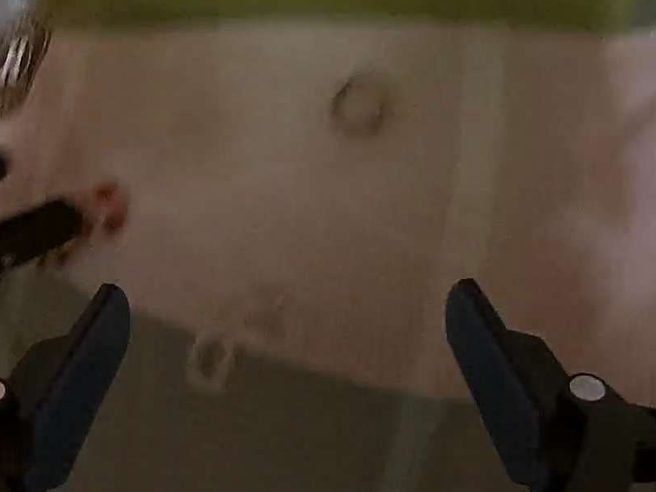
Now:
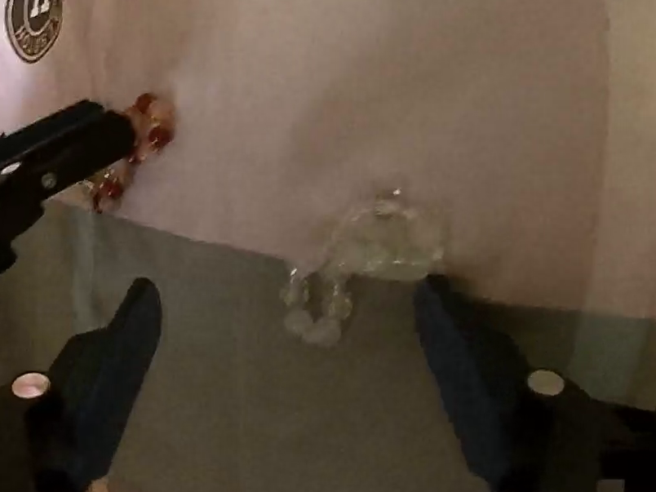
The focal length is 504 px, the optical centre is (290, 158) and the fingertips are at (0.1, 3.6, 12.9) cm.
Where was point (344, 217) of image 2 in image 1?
[241, 304]
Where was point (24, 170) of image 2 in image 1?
out of view
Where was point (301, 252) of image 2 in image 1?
[205, 325]
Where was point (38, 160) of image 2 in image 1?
[0, 236]
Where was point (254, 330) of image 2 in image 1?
[159, 378]
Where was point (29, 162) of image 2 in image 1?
out of view
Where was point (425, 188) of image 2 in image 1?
[299, 294]
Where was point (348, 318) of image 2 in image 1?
[232, 378]
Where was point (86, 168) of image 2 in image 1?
[39, 247]
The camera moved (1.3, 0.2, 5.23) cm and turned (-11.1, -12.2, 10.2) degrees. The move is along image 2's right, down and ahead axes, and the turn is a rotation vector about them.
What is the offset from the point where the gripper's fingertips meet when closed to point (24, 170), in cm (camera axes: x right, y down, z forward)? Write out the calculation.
Match in image 1: out of view, so can't triangulate
Depth by eye ≈ 15.0 cm
Right of the camera ≈ -8.8 cm
Down from the camera ≈ 0.4 cm
From the fingertips = (right, down, depth) − fingertips = (-8.8, 0.4, 15.0) − (0.1, 3.6, 12.9) = (-8.9, -3.2, 2.1) cm
Is that point where the fingertips would close? no
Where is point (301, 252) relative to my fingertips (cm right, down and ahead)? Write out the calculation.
Match in image 1: (205, 325)
Lens distortion: too large to triangulate
Depth by eye ≈ 14.1 cm
Right of the camera = (x − centre x) × depth / focal length = (301 − 290) × 14.1 / 504 = 0.3 cm
Down from the camera = (y − centre y) × depth / focal length = (252 − 158) × 14.1 / 504 = 2.6 cm
From the fingertips = (right, down, depth) − fingertips = (0.3, 2.6, 14.1) − (0.1, 3.6, 12.9) = (0.2, -1.0, 1.2) cm
Is that point where the fingertips would close? maybe
